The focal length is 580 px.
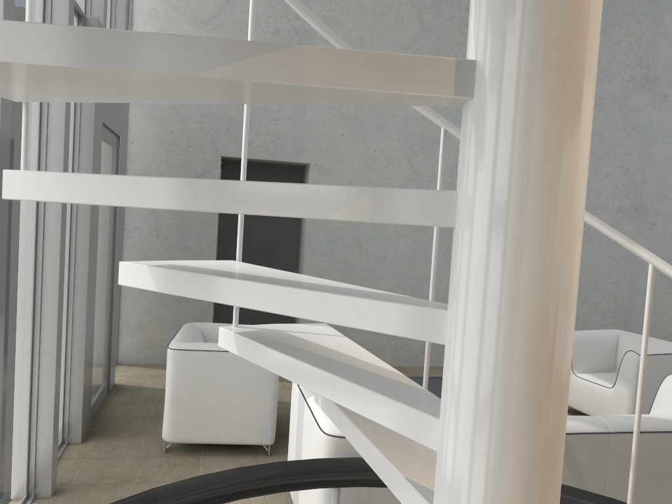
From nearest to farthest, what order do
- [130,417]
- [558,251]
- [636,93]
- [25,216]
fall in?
[558,251] < [25,216] < [130,417] < [636,93]

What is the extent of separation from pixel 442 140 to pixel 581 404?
371cm

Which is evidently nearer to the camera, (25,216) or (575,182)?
(575,182)

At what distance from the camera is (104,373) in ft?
15.4

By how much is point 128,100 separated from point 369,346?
17.5 ft

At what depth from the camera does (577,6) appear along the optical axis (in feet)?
2.74

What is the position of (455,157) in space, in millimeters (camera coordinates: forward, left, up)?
(6292, -1288, 1025)

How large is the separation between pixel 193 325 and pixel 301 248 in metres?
2.21

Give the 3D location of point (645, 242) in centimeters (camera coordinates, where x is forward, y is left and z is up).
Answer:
(687, -365, 11)

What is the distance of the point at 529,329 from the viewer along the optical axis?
0.85 m

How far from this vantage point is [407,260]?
6258 mm

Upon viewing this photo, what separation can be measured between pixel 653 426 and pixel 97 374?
3683 mm

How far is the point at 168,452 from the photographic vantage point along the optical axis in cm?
370

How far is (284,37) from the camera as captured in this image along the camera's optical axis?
5826 millimetres

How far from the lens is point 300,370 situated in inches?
54.6

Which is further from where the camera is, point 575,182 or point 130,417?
point 130,417

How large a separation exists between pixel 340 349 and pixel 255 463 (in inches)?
94.0

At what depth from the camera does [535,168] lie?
33.1 inches

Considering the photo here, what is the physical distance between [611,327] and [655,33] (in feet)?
11.3

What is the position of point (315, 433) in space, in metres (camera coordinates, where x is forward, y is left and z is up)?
(2.47, 0.09, -0.77)

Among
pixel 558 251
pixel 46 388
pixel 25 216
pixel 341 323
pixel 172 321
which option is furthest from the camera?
pixel 172 321

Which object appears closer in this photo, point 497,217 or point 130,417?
point 497,217

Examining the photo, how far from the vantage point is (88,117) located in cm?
363
